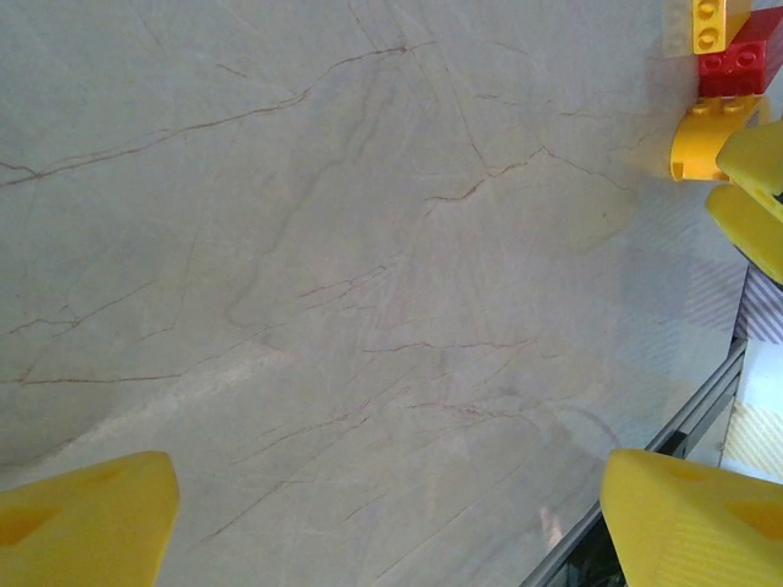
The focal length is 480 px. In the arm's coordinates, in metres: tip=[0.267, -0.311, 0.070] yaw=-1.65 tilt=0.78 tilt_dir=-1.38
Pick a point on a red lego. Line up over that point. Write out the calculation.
Red lego: at (743, 70)
Going straight down, the gripper lands at: (256, 391)
Offset right in the picture ≈ 0.296 m
Offset up in the picture ≈ 0.109 m
Picture right, in the arm's axes = (cos(yaw), sin(yaw)) = (cos(-1.65), sin(-1.65)) = (-0.079, -0.997)
Picture up, in the arm's axes = (-sin(yaw), cos(yaw)) = (0.997, -0.079)
Move = offset right × picture right + offset up × picture up = 0.296 × (-0.079, -0.997) + 0.109 × (0.997, -0.079) = (0.085, -0.304) m
New position = tip + move = (0.267, -0.311) + (0.085, -0.304) = (0.352, -0.615) m
Length of the move = √(0.085² + (-0.304)²) = 0.316 m
Already lined up (within 0.02 m)? 0.316 ≥ 0.02, so no
